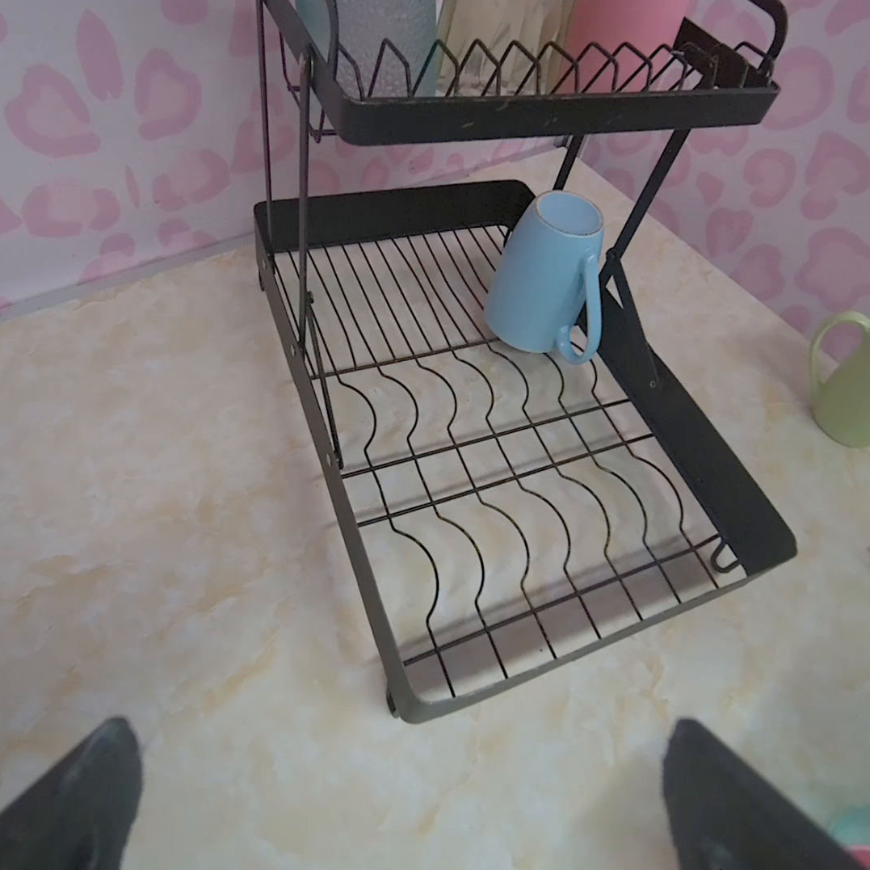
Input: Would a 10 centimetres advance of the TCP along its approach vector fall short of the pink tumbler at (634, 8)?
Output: yes
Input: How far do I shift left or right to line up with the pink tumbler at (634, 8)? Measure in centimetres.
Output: My estimate is 13.8 centimetres to the right.
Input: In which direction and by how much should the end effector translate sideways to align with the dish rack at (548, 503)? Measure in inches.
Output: Something like 4.5 inches to the right.
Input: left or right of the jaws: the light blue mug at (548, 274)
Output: Right, I think.
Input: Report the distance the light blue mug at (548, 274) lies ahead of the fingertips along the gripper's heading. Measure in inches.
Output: Still 14.9 inches.
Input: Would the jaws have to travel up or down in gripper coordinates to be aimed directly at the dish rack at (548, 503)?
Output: It's down in the gripper's frame.
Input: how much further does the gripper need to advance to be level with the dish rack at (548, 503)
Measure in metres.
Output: Looks like 0.283 metres.
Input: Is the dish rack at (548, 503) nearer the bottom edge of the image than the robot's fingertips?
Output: No.
